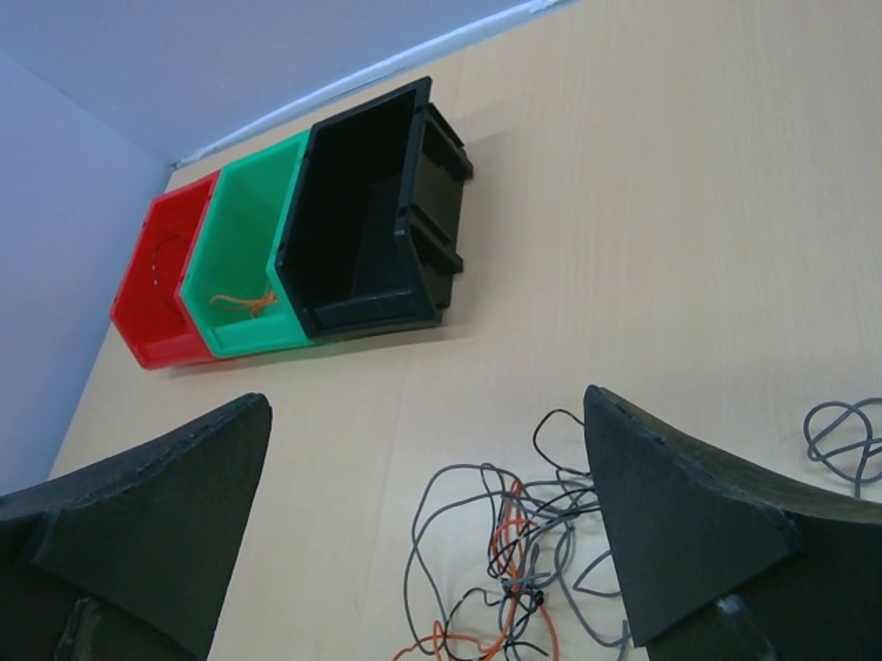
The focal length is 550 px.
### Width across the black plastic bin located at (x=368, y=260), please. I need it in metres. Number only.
0.131

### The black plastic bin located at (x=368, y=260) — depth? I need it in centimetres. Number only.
46.8

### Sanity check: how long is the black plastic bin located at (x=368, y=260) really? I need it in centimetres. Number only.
18.4

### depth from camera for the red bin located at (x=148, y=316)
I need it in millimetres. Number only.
556

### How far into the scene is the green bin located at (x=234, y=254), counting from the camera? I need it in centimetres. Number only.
51.2

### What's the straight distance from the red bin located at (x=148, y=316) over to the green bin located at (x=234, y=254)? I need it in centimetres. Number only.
12.9

